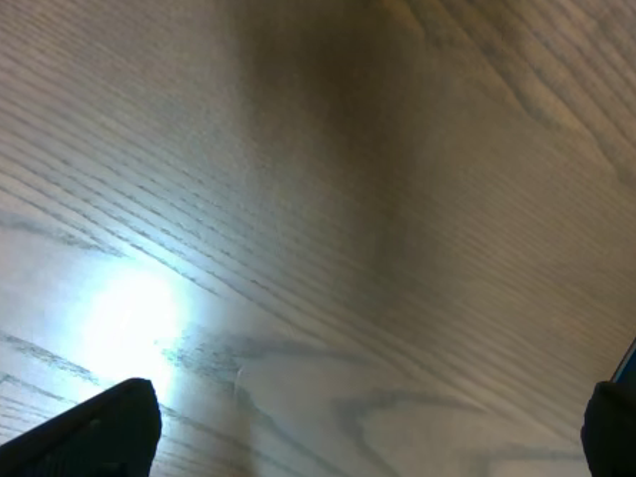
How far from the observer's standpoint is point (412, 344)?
29.0 cm

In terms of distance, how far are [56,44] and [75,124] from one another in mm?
36

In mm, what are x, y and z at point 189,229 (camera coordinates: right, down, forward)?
(-67, -5, 255)

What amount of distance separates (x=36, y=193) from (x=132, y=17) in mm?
97

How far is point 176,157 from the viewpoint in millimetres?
246

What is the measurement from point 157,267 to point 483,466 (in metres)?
0.259

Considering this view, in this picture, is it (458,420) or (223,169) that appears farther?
(458,420)

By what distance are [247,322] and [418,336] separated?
0.106m

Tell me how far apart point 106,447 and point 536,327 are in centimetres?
28.9

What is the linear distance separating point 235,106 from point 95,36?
2.74 inches

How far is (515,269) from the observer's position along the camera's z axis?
0.290 meters

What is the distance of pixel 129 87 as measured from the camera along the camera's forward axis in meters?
0.236

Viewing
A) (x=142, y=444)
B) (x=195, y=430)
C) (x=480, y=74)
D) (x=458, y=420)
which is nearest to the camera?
(x=142, y=444)

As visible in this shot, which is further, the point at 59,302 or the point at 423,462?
the point at 423,462

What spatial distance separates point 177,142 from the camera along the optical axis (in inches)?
9.63

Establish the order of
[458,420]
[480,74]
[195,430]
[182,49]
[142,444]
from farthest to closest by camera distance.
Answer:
[458,420], [195,430], [480,74], [182,49], [142,444]

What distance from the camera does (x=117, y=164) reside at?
0.798ft

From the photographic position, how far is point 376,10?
0.244m

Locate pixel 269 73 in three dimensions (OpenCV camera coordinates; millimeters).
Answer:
(-24, -85, 244)

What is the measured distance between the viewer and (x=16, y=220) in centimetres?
24.2

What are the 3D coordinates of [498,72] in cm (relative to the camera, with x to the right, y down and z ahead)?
(10.5, -9.7, 26.1)

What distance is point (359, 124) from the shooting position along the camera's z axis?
0.256m

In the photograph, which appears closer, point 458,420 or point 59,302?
point 59,302
